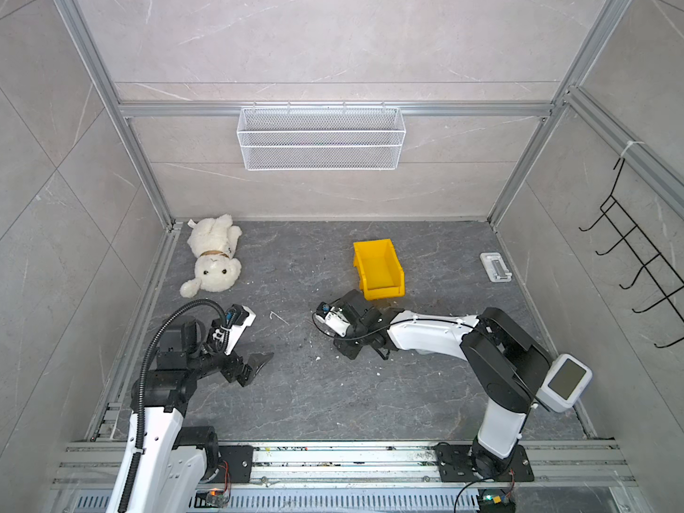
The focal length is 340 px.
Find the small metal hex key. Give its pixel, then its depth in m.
(279, 317), 0.988 m
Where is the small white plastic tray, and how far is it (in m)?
(493, 263), 1.097 m
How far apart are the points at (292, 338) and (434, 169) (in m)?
0.693
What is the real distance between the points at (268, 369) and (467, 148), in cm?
87.7
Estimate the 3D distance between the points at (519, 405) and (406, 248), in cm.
71.2
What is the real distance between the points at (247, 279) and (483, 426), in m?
0.721
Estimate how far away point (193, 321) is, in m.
0.612
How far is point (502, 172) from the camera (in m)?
1.119
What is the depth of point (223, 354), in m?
0.657
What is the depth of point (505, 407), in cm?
50.7
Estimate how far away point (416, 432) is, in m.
0.799
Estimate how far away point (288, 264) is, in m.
1.111
